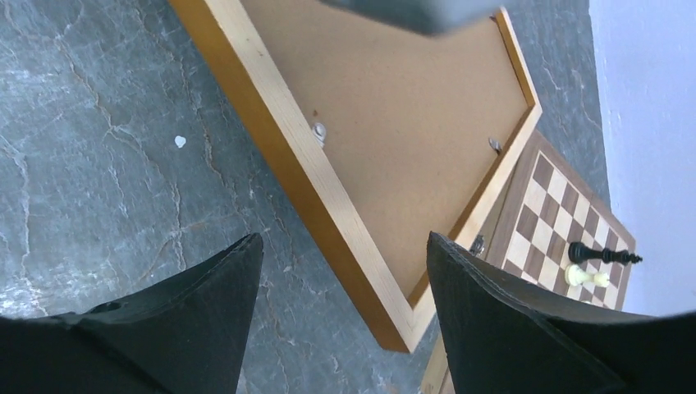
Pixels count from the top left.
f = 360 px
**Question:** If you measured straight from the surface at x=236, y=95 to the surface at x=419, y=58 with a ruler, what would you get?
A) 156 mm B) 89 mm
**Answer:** A) 156 mm

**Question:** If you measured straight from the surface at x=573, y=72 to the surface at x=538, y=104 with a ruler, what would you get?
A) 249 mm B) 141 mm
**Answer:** B) 141 mm

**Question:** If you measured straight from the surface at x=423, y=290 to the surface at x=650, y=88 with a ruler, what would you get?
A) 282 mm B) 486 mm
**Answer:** B) 486 mm

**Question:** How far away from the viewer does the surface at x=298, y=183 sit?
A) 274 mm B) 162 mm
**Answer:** B) 162 mm

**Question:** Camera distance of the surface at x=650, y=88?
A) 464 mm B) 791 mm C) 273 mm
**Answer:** A) 464 mm

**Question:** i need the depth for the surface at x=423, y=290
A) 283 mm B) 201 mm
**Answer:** B) 201 mm

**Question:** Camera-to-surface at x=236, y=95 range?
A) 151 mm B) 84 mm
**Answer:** A) 151 mm

